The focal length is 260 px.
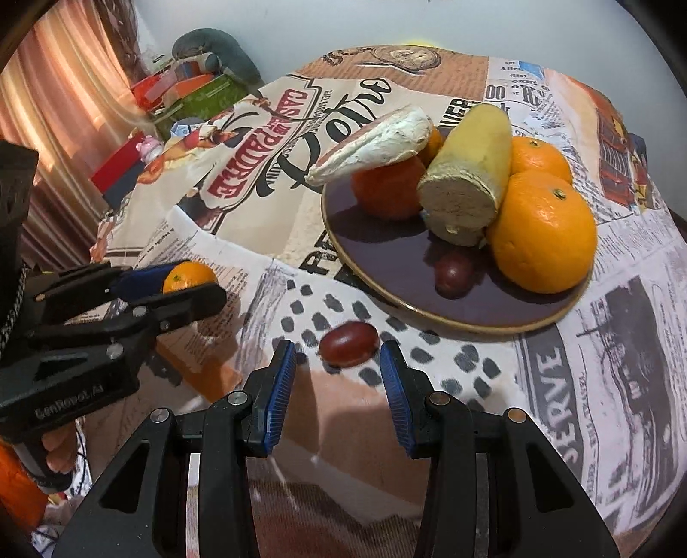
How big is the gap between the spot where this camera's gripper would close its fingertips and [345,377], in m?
0.012

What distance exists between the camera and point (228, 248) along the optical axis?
0.649 ft

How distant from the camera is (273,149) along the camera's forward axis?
279 mm

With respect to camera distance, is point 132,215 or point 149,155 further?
point 149,155

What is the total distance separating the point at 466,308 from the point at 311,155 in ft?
0.668

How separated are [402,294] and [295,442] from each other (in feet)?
0.284

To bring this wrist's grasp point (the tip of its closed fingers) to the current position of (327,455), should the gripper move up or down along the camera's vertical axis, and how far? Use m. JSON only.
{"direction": "down", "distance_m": 0.040}

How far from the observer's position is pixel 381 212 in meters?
0.146

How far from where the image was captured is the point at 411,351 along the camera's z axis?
0.123 meters

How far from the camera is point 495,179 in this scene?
0.086 m

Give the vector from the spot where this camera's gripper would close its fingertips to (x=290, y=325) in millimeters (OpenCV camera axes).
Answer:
(-26, -14, 16)

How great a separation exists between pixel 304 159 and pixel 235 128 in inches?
5.91

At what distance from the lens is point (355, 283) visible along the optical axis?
15.0cm

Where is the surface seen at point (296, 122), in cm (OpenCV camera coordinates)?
(-5.3, -22.1, 31.2)

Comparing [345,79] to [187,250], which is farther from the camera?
[345,79]

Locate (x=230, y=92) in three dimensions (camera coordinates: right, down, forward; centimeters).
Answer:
(-58.9, -107.4, 112.1)

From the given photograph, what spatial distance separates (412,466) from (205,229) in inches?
9.34

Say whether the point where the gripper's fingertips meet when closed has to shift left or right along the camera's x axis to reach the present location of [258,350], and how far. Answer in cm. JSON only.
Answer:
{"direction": "left", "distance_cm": 4.4}

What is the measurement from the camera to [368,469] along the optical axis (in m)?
0.094

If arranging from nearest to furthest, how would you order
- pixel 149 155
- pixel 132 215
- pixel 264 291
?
pixel 264 291
pixel 132 215
pixel 149 155

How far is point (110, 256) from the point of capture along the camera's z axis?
272 millimetres

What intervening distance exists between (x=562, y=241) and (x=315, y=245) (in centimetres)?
14.7

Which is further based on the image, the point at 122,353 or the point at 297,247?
the point at 297,247

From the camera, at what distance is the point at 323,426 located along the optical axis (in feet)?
0.359

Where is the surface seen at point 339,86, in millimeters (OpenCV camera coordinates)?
(6, -308, 329)

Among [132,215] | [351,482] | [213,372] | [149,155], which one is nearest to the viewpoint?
[351,482]
